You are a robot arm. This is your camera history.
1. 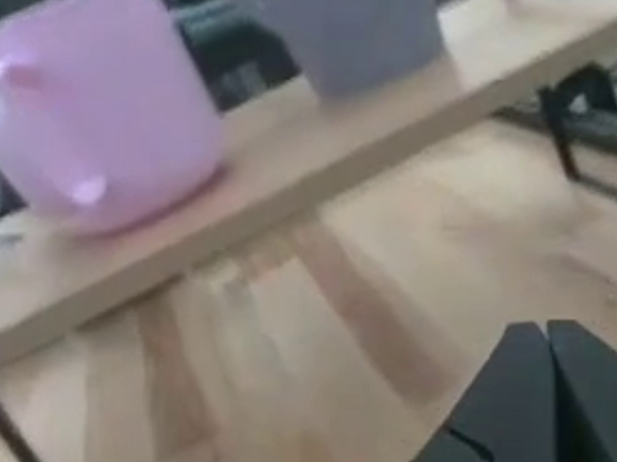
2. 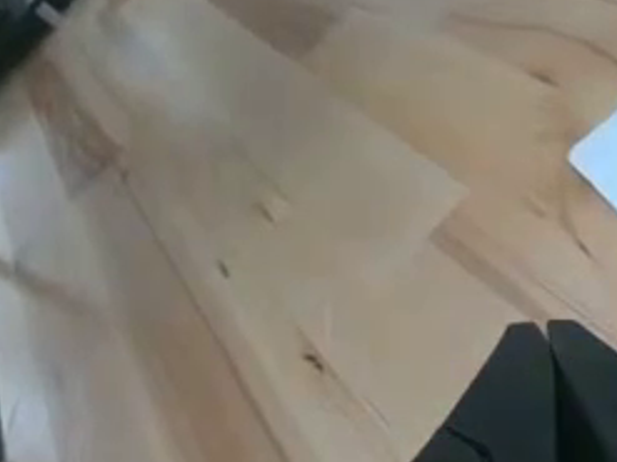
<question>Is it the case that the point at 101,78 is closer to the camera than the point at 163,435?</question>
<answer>no</answer>
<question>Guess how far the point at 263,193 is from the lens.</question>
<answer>13.3 inches</answer>
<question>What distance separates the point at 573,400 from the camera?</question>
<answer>3.1 inches</answer>
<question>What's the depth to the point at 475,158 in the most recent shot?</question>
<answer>10.3 inches</answer>
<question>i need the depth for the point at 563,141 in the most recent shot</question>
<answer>9.4 inches</answer>
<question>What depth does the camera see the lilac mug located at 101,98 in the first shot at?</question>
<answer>13.1 inches</answer>
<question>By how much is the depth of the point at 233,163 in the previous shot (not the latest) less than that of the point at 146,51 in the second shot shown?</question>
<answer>5.5 inches</answer>
